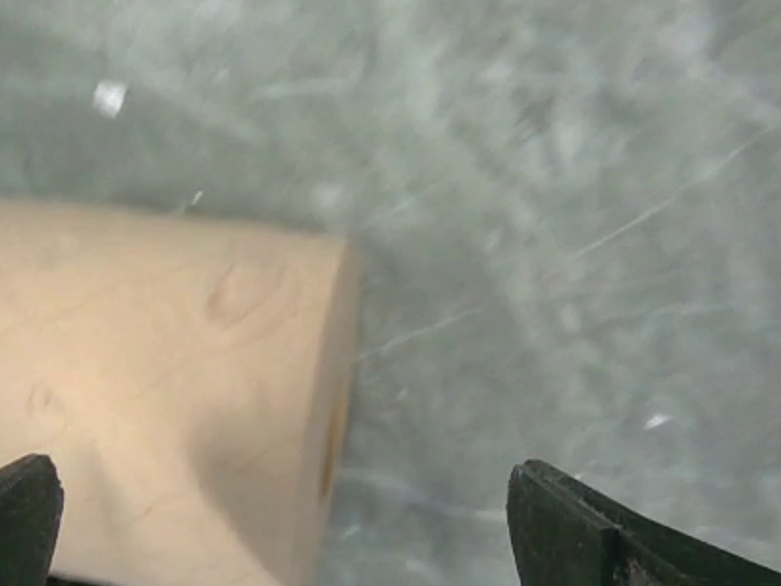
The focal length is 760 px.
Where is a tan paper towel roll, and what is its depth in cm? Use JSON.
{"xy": [164, 353], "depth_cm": 18.2}
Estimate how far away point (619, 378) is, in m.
0.258
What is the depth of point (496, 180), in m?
0.240
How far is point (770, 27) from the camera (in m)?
0.209
